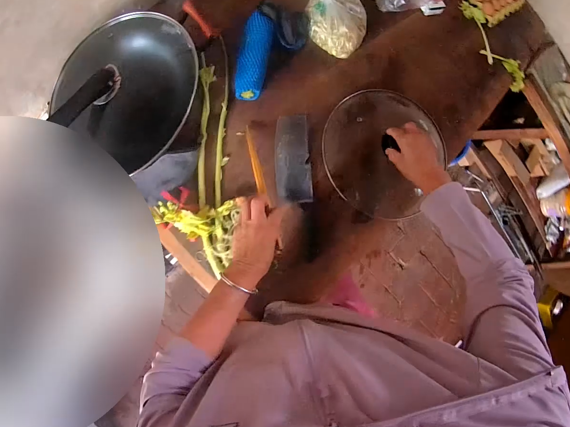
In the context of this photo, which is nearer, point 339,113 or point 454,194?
point 454,194

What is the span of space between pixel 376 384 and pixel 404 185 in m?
0.45

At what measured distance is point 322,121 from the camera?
549 millimetres

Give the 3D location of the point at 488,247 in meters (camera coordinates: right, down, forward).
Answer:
(0.254, 0.047, 0.304)

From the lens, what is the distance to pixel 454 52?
561 millimetres

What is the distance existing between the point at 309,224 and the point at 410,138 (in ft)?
0.81

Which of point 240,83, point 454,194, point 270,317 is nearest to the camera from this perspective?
point 454,194

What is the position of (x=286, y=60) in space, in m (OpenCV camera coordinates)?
(-0.001, -0.309, 0.538)

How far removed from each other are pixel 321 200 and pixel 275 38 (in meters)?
0.34

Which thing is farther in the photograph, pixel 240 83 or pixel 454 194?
pixel 240 83

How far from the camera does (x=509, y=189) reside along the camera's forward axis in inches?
54.20

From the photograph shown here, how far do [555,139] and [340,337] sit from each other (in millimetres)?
1001

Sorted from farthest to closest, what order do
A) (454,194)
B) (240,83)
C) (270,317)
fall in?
(270,317) > (240,83) > (454,194)

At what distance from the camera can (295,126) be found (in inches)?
21.39

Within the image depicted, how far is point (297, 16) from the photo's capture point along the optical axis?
0.53 m

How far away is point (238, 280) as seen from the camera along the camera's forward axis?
0.42 meters

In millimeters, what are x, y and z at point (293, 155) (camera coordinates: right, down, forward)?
(15, -108, 546)

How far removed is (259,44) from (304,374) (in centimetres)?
54.3

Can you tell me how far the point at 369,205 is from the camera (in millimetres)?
581

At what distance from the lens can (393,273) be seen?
1310 mm

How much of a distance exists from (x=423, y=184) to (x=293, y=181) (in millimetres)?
235

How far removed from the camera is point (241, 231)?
0.44 m
